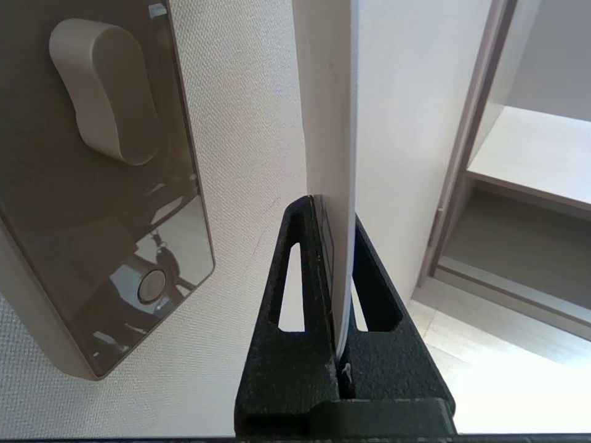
Determine the distance from pixel (576, 240) to pixel (204, 340). [centimeters] 139.0 cm.
Depth ordering question: pixel (204, 340) in front of pixel (576, 240) relative to the camera? Reply YES or NO. YES.
what's the real distance pixel (217, 133) to pixel (429, 72)
[centimeters] 43.7 cm.
Distance of pixel (156, 388) from the lens (centimeters)? 23.6 cm.
In terms of distance from the camera, does pixel (443, 129) exceed pixel (85, 157)? Reply YES or NO. YES.
